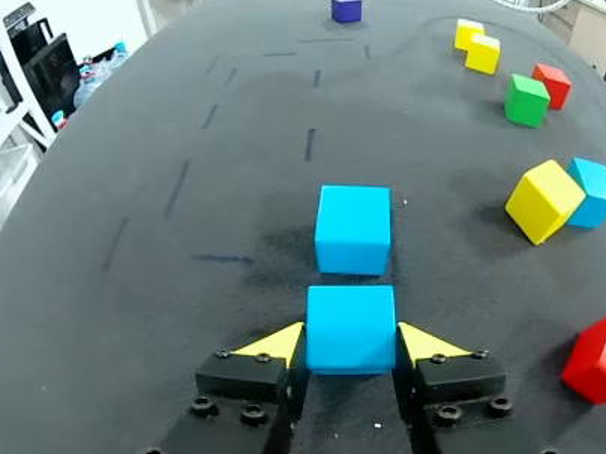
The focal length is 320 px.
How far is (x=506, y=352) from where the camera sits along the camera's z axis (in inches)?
4.44

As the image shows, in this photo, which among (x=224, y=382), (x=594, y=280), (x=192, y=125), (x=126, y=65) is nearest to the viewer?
(x=224, y=382)

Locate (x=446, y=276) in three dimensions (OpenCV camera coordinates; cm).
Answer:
(6.8, 2.5, 14.0)

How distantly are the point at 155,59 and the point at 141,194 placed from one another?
25.8cm

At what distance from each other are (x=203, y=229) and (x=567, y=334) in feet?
0.666

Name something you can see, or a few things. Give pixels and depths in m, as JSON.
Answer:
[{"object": "green cube", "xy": [525, 101], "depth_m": 0.181}, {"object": "blue cube", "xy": [350, 328], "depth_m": 0.100}, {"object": "purple cube", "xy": [344, 8], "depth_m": 0.320}, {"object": "yellow cube", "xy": [543, 203], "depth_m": 0.124}]

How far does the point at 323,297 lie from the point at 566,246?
0.146 meters

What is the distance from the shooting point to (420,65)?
0.258 metres

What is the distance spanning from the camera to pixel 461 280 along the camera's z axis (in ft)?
0.450

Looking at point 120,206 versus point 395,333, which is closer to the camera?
point 395,333

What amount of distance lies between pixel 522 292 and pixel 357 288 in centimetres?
9.1

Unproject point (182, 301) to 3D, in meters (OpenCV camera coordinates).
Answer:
(-0.062, 0.038, 0.149)

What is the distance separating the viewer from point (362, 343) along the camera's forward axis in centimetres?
9.7

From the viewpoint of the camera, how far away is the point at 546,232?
0.128m

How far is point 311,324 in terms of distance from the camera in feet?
0.340

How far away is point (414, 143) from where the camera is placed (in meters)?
0.195

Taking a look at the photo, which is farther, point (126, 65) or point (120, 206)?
point (126, 65)

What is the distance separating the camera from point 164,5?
2179mm
